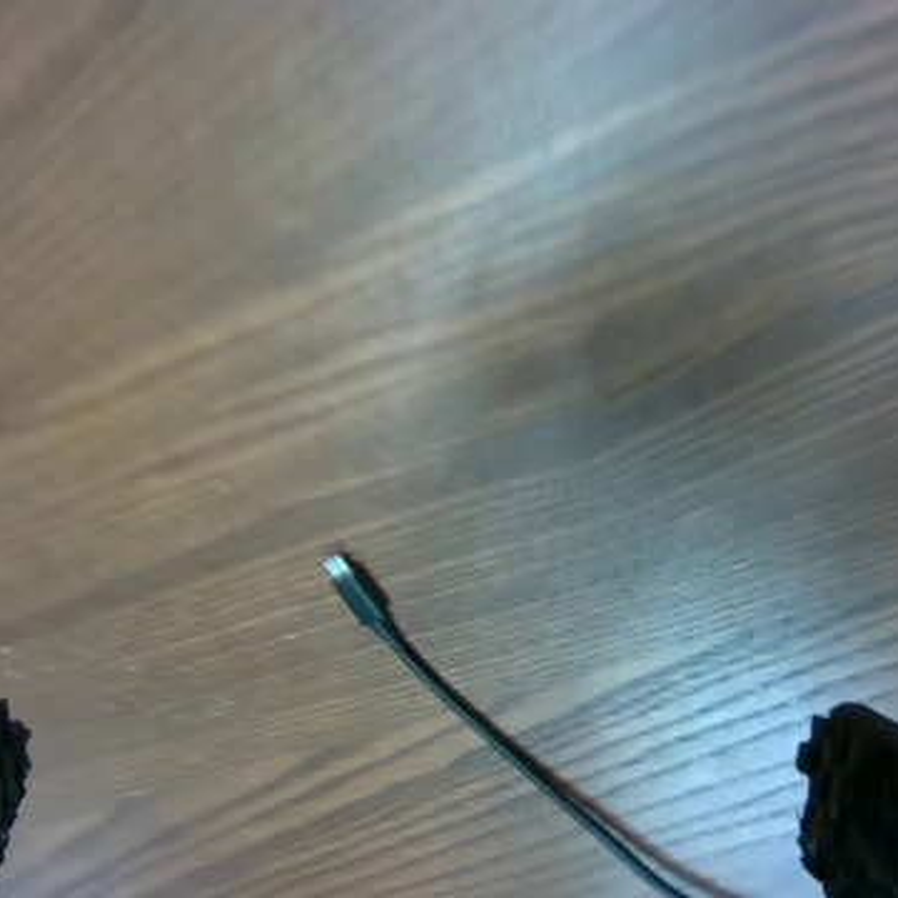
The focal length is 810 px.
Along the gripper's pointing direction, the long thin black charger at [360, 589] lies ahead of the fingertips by 6.4 in.
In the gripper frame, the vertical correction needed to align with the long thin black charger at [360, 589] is 3.6 in down.
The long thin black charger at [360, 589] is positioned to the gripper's left.
